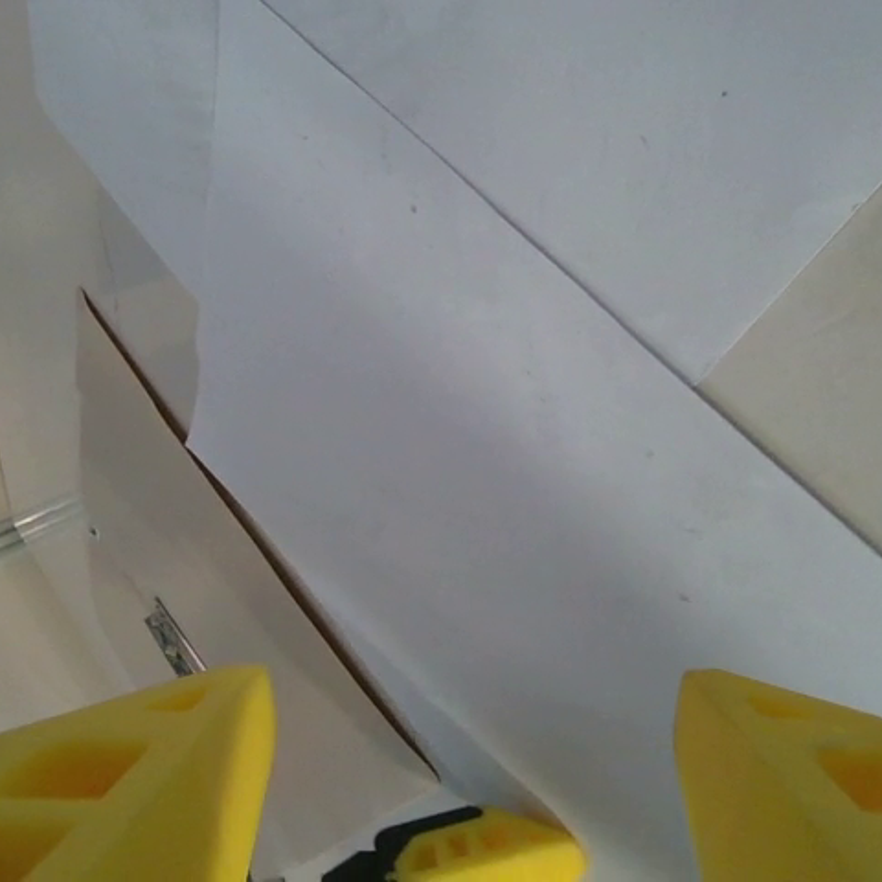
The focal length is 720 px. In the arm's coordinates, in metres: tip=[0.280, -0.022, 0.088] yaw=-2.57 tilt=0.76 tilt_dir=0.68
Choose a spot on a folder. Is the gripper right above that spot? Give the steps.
Folder: at (248, 625)
Going straight down, the gripper lands at: (743, 464)
Error right in the picture: about -0.241 m
Error up in the picture: about -0.212 m
Picture right, in the arm's axes = (cos(yaw), sin(yaw)) = (cos(-2.57), sin(-2.57)) = (-0.841, -0.541)
Picture up, in the arm's axes = (-sin(yaw), cos(yaw)) = (0.541, -0.841)
Move = error right * picture right + error up * picture up = -0.241 * (-0.841, -0.541) + (-0.212) * (0.541, -0.841) = (0.088, 0.309) m
Goal = tip + move = (0.280, -0.022) + (0.088, 0.309) = (0.368, 0.287) m
Length of the move = sqrt(0.088^2 + 0.309^2) = 0.321 m
Lined up (within 0.02 m)? 0.321 >= 0.02, so no
